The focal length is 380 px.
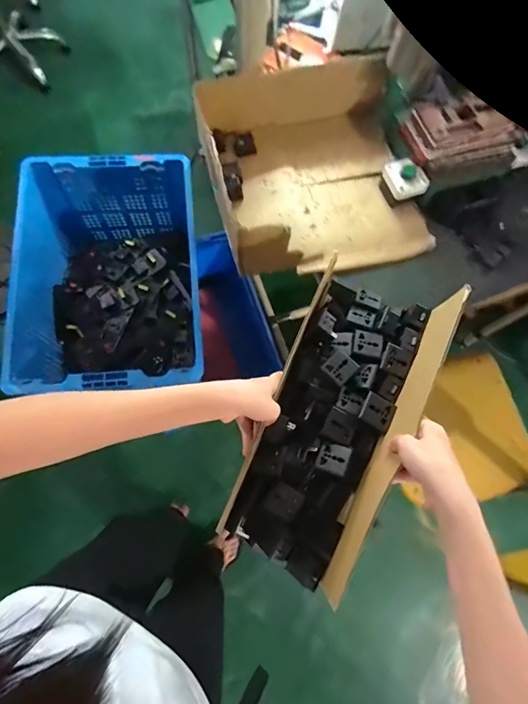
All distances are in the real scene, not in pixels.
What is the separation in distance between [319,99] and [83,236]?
0.748 meters

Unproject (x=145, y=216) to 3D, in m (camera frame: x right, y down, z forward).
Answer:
(-0.341, -0.390, 1.085)

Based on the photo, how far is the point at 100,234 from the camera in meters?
1.125

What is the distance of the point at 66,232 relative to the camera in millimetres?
1069

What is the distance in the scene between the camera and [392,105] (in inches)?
30.88

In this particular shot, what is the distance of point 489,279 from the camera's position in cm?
72.4

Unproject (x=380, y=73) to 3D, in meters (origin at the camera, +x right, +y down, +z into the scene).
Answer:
(0.231, -0.552, 0.748)

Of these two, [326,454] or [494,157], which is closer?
[326,454]

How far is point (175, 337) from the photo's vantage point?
1.018 metres

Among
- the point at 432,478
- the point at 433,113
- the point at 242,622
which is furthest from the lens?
the point at 242,622

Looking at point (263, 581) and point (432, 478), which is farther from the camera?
point (263, 581)

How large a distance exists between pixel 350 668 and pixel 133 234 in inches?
57.61

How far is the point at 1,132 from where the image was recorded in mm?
1689

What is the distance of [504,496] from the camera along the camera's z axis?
0.890 m

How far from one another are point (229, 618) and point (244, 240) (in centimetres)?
123.3

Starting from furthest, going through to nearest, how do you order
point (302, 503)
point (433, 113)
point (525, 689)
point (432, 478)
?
1. point (433, 113)
2. point (302, 503)
3. point (432, 478)
4. point (525, 689)

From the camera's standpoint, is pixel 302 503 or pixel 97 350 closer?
pixel 302 503

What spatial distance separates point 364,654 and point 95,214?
151.8cm

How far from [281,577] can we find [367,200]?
1164 mm

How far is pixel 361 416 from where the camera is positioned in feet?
1.579

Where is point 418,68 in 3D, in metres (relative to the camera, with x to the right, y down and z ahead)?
(0.302, -0.553, 0.735)

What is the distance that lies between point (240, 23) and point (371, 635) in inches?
62.27

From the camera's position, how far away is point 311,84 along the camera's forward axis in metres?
0.753
